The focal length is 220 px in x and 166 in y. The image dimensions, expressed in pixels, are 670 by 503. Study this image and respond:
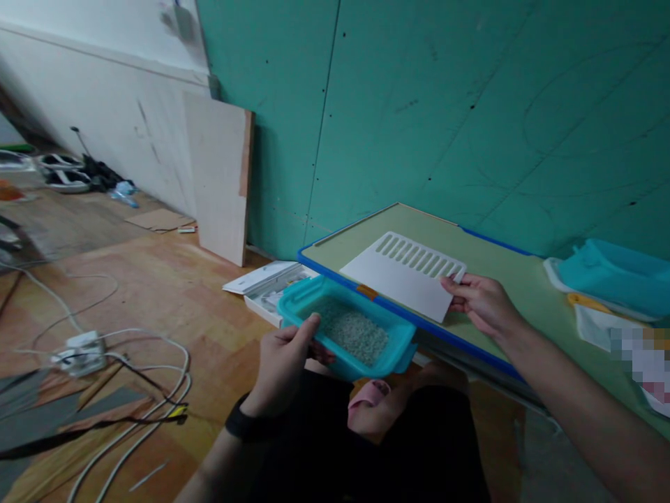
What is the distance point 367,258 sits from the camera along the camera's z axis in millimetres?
340

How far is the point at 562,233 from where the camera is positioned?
0.485 m

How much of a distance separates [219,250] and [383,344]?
124.2 cm

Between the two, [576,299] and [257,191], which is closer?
[576,299]

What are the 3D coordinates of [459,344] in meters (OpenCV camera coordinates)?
(0.181, 0.178, 0.300)

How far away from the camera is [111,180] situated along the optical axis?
188.6 centimetres

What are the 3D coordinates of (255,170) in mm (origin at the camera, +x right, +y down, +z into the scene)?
(-341, -463, 980)

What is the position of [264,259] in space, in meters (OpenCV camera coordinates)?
(-0.451, 0.068, 1.469)

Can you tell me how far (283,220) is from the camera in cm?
110.7

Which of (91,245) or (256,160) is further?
(91,245)

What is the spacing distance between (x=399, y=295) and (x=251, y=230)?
1224 mm

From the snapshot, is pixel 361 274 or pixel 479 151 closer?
pixel 361 274

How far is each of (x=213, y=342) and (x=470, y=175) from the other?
1.206m

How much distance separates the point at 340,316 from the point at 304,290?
0.300ft

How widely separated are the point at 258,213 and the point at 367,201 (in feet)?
2.260

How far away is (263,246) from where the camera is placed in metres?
1.411

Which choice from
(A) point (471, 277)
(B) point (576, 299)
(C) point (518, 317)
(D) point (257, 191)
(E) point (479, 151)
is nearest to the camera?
(C) point (518, 317)

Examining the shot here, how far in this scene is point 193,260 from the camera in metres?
1.309

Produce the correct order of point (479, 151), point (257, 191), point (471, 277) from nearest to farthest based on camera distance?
point (471, 277) < point (479, 151) < point (257, 191)

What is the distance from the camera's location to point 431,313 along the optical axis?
305mm

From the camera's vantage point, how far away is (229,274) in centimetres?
126.1

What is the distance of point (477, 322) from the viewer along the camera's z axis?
0.274 meters

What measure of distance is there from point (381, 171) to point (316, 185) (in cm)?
28.0
